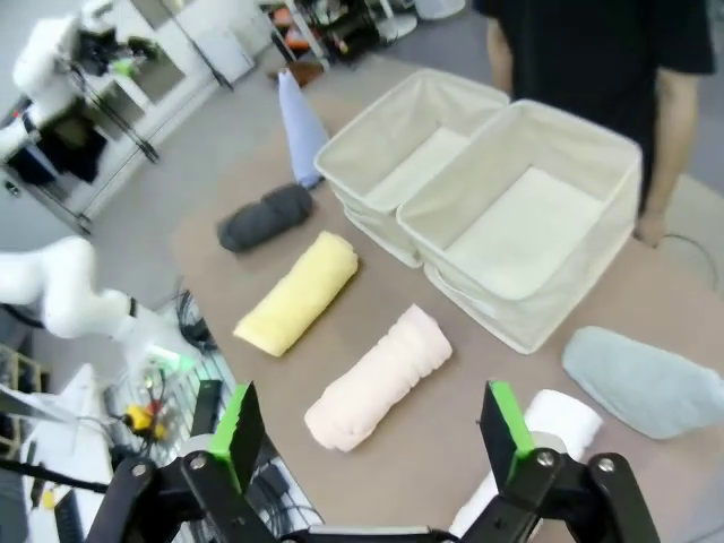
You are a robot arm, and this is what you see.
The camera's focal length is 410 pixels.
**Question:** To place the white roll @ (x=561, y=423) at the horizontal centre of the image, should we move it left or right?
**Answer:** left

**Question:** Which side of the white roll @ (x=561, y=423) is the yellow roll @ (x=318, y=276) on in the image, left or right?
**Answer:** left

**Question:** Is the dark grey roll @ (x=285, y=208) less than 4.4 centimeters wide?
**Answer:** no

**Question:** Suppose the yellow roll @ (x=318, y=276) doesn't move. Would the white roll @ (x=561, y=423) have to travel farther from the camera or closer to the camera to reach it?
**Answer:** farther

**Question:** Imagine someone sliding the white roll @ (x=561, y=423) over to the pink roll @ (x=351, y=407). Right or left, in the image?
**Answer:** left

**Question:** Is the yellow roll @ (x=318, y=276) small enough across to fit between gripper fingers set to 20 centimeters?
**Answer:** yes

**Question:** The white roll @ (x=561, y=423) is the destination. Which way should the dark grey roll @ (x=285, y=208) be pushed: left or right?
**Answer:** right

